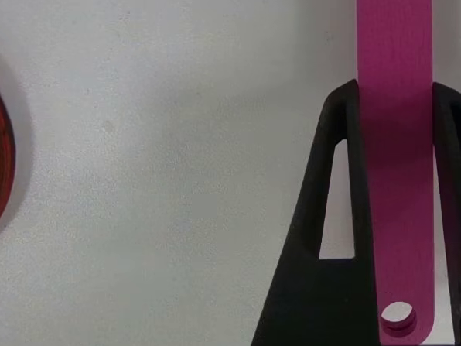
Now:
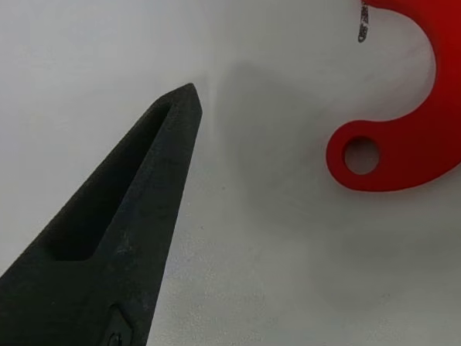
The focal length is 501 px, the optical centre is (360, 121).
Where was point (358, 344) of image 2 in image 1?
out of view
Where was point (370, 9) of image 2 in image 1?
out of view
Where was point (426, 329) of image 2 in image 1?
out of view
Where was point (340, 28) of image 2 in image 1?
out of view
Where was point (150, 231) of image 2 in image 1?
on the gripper
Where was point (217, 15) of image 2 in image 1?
out of view
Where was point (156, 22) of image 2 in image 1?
out of view
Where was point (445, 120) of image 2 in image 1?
out of view
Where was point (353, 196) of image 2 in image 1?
out of view
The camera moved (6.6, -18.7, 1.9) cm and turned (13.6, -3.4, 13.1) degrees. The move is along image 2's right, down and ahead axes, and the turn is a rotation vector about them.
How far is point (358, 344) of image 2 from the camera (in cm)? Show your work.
Same point in image 1: out of view, so can't triangulate
Depth by eye ~ 13.1 cm
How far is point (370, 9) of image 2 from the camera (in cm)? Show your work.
Same point in image 1: out of view, so can't triangulate
Depth by eye ~ 14.1 cm
